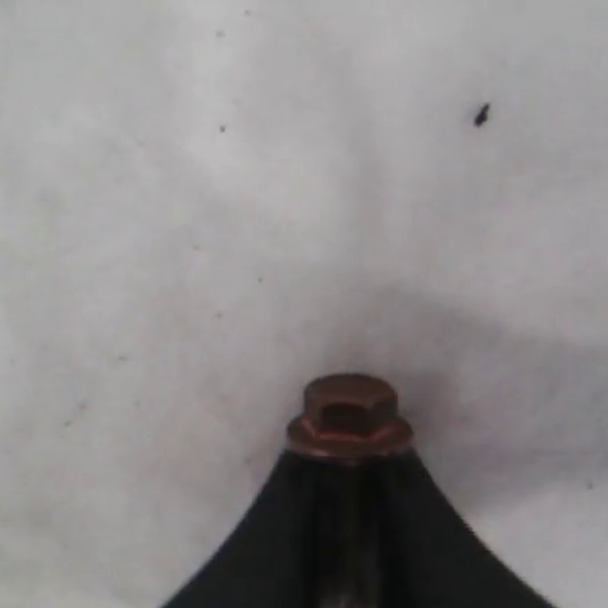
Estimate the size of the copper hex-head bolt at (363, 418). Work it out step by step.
Physical size ≈ 1.7 cm
Opposite edges: (297, 418), (401, 418)
Apparent size = 401 - 297 = 104 px
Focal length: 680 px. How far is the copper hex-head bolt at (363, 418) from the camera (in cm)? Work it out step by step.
Distance = focal length * physical size / apparent size = 680 * 1.7 / 104 = 11.1 cm
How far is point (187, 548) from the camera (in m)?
0.12
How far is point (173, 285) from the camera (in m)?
0.12
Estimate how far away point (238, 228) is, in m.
0.12
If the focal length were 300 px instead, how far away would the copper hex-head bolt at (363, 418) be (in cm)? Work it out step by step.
Distance = focal length * physical size / apparent size = 300 * 1.7 / 104 = 4.9 cm
